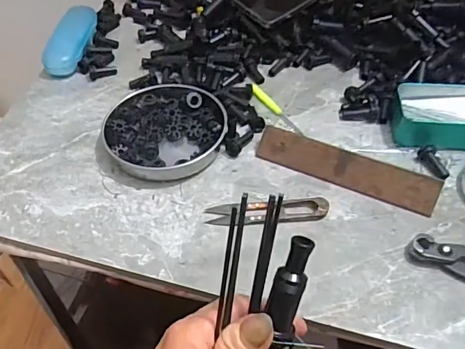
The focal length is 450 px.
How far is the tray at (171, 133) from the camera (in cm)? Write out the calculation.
Edges: (100, 133), (226, 133)
Real size ≈ 14.5 cm
Apparent size = 226 − 100 = 126 px
Depth = focal length × real size ÷ apparent size = 450 × 14.5 ÷ 126 = 51.8 cm
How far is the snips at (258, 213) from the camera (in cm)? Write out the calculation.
Edges: (205, 213), (329, 204)
Real size ≈ 12.3 cm
Apparent size = √((329 − 205)² + (213 − 204)²) = 124 px
Depth = focal length × real size ÷ apparent size = 450 × 12.3 ÷ 124 = 44.6 cm
